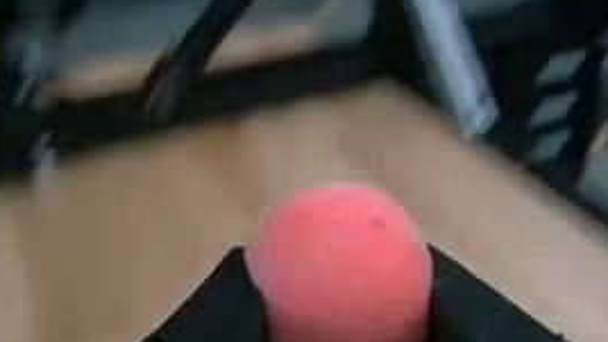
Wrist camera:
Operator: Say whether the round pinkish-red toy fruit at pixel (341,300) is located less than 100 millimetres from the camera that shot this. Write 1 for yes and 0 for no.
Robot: 1
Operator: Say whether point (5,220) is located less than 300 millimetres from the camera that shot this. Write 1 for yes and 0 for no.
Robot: 0
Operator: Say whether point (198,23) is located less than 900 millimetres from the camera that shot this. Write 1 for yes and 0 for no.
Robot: 1
